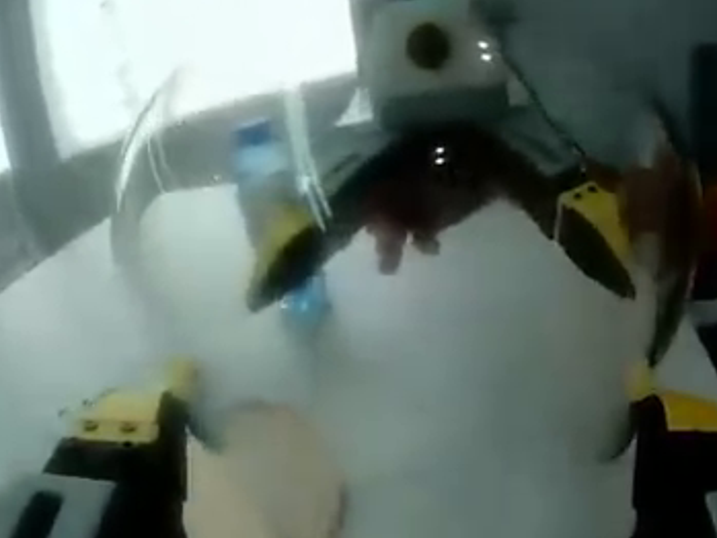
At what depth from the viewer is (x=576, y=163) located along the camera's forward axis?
0.181 meters

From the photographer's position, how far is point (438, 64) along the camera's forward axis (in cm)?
20.9

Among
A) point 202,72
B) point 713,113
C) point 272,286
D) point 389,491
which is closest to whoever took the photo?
point 272,286

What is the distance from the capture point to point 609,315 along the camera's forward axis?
0.362 m

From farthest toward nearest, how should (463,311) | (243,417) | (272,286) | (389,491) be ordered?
(463,311)
(243,417)
(389,491)
(272,286)

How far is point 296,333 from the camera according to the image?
0.466 metres

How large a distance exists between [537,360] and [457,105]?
0.231 meters

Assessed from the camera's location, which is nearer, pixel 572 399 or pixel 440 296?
pixel 572 399

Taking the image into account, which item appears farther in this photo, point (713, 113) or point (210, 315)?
point (713, 113)

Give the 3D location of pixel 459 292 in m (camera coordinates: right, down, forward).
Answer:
(0.109, 0.027, 0.465)

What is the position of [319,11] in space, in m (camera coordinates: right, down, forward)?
(-0.137, -0.770, 1.151)

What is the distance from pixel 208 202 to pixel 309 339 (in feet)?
2.330

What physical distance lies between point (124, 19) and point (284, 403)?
5.503 feet

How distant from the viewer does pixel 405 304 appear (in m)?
0.469

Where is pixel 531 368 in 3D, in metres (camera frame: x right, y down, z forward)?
(0.141, 0.087, 0.337)

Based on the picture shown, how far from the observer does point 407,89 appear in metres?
0.218

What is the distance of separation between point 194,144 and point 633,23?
5.028 ft

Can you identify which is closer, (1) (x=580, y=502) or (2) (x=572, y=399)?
(1) (x=580, y=502)

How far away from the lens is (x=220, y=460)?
299 millimetres

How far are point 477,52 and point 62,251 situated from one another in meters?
1.126

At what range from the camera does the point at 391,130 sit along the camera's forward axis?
23.5 cm

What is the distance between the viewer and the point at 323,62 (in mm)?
1235

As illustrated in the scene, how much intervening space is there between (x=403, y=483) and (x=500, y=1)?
31.2 cm
